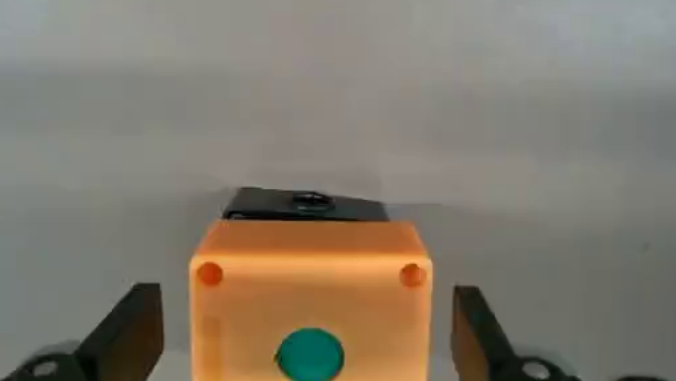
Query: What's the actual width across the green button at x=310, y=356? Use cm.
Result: 1.9 centimetres
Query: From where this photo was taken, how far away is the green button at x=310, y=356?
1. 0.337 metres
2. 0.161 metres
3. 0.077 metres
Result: 2
